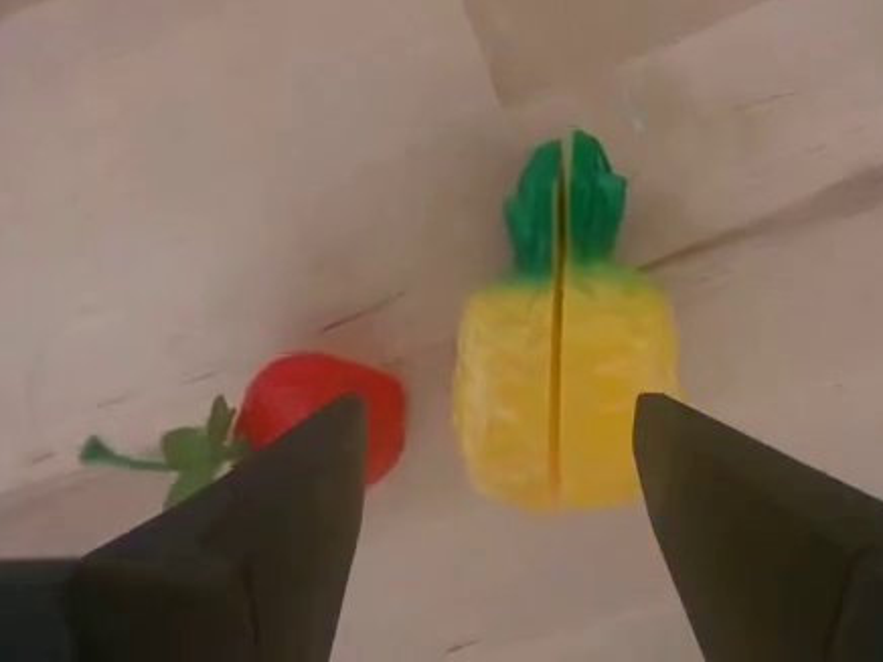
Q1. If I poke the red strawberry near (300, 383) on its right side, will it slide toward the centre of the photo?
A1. No.

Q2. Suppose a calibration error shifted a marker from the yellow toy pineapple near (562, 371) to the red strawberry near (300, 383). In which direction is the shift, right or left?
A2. Left.

